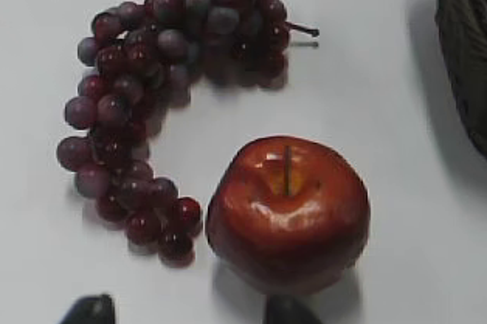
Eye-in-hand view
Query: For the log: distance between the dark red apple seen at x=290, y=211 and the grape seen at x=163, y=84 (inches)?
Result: 6.5
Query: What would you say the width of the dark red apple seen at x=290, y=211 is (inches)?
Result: 2.7
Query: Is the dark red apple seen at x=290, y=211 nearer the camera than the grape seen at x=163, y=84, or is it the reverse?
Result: dark red apple
